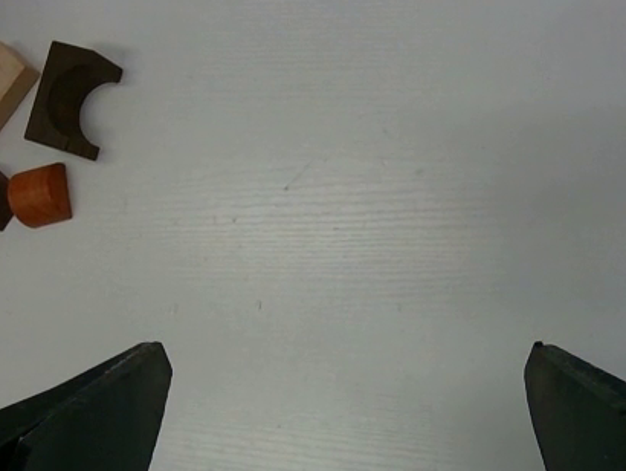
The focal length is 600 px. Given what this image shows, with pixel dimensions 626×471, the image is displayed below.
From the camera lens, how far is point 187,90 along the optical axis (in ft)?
1.200

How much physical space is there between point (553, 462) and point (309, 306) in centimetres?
21.8

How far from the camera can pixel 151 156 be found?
36.8cm

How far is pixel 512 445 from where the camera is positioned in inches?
11.80

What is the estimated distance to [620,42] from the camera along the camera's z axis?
12.03 inches

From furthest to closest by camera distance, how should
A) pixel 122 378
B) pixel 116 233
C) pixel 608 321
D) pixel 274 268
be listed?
pixel 116 233 > pixel 274 268 > pixel 608 321 > pixel 122 378

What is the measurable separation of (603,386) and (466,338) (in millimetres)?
210

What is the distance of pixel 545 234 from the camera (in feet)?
1.003

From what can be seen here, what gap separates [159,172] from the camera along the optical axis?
0.365 m

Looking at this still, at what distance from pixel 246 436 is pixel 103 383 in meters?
0.239

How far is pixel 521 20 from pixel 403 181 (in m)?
0.105

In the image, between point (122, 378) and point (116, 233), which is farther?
point (116, 233)

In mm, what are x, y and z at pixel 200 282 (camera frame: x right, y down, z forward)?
(-65, 27, 352)

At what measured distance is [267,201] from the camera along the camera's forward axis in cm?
34.6

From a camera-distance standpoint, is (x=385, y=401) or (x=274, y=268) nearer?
(x=385, y=401)

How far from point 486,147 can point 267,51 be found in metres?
0.137

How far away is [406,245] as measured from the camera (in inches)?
12.75

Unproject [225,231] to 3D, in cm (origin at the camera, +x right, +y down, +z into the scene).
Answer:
(-5.0, -0.2, 35.1)

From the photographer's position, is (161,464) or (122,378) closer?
(122,378)

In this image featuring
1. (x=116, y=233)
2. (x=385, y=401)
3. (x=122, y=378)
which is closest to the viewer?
(x=122, y=378)

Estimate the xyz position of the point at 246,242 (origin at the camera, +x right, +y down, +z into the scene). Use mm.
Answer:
(-38, 4, 347)

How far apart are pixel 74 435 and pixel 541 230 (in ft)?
0.863

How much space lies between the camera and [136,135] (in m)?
0.372
